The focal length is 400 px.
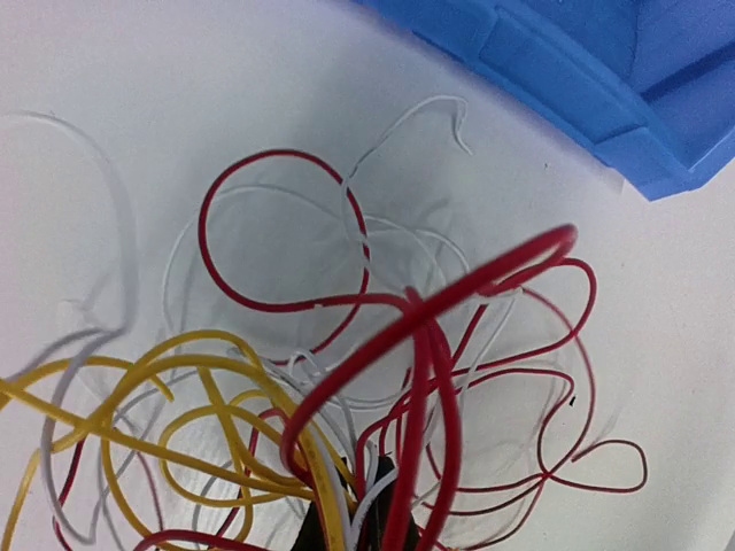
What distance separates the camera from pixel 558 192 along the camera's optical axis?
17.1 cm

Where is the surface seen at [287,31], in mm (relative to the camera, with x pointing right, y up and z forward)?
(-33, 113, 157)

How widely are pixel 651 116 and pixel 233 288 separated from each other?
180 millimetres

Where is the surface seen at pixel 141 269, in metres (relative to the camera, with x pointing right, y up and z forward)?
(-0.086, 0.003, 0.141)

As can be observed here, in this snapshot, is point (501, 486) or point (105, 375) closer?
point (105, 375)

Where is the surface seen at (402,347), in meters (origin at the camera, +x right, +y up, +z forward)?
(0.017, -0.028, 0.157)

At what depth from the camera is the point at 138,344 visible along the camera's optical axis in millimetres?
139

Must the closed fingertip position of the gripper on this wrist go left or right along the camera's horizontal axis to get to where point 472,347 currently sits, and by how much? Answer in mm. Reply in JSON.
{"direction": "right", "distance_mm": 48}

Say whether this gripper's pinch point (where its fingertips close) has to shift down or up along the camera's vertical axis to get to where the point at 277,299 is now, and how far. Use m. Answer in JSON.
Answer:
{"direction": "up", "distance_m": 0.043}

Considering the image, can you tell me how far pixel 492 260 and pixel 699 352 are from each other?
171 millimetres

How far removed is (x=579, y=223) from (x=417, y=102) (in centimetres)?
9.7

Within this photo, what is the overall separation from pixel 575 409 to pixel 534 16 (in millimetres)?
173

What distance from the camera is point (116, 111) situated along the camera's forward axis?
142 millimetres

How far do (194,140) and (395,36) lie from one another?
105 mm

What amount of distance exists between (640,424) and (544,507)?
73 millimetres

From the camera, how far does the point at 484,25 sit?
11.9 centimetres

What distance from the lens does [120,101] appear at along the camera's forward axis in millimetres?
143

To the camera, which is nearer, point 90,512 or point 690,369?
point 90,512

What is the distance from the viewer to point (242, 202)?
5.86 inches

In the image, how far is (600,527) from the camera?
6.51 inches

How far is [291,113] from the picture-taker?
15.4 centimetres

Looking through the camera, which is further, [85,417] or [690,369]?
[690,369]

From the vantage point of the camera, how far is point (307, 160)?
0.154m

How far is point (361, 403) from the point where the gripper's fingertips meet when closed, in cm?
5.7

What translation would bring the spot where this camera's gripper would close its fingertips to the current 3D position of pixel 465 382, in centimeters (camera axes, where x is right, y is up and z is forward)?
(4.5, 0.7, 6.4)
